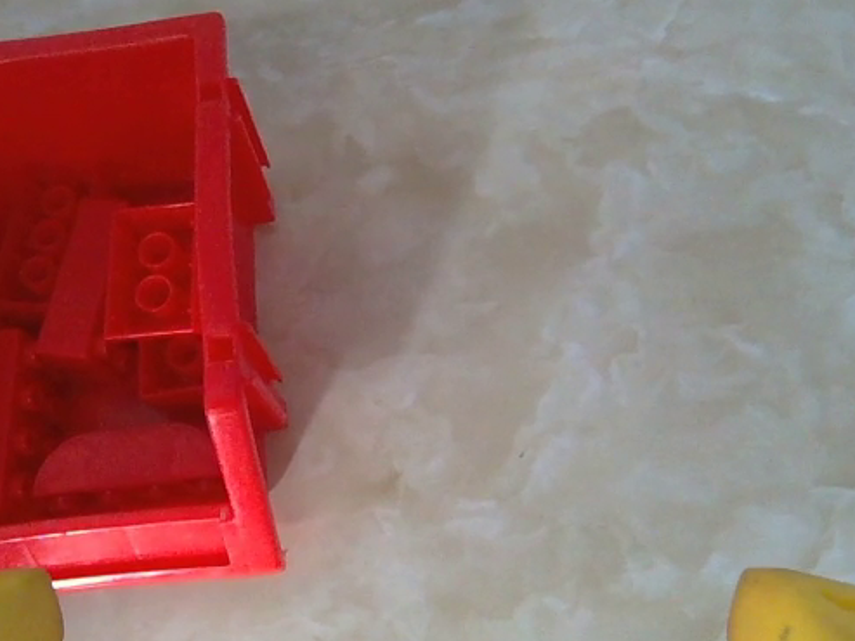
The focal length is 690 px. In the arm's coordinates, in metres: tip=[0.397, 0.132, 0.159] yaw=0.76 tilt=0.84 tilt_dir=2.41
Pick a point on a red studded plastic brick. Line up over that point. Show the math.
Red studded plastic brick: pixel (58, 401)
Going straight down, the gripper lands at: (430, 614)
Error right in the image ≈ -0.133 m
Error up in the image ≈ 0.072 m
Image right, in the arm's axes = (cos(yaw), sin(yaw)) = (cos(0.76), sin(0.76)) = (0.725, 0.689)
Image up, in the arm's axes = (-sin(yaw), cos(yaw)) = (-0.689, 0.725)
Move = error right × image right + error up × image up = -0.133 × (0.725, 0.689) + 0.072 × (-0.689, 0.725) = (-0.146, -0.039) m
Goal = tip + move = (0.397, 0.132) + (-0.146, -0.039) = (0.251, 0.093) m
Distance to move = √((-0.146)² + (-0.039)²) = 0.151 m
Lined up before moving (within 0.02 m)? 0.151 ≥ 0.02, so no
